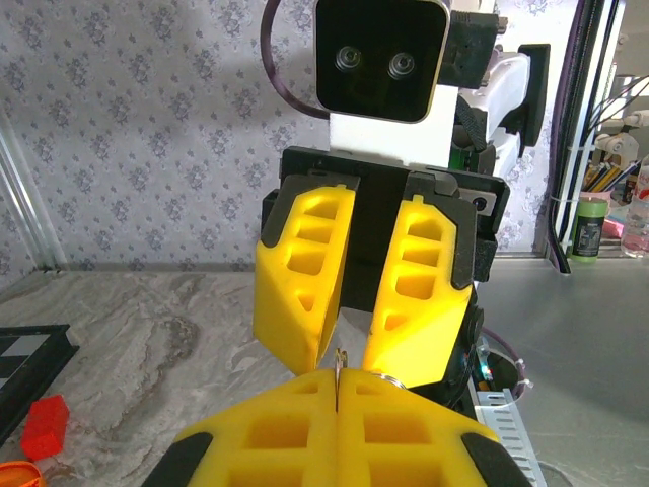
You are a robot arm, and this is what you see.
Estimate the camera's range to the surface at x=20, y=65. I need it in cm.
68.8 cm from the camera.

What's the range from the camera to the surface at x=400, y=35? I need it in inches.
Depth: 4.9 in.

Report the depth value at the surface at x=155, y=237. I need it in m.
I'd estimate 0.824 m.

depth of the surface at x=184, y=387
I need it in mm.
Maybe 499 mm.

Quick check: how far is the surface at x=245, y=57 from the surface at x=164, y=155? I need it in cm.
24.0 cm or so.

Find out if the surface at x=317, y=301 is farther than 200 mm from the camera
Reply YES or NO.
NO

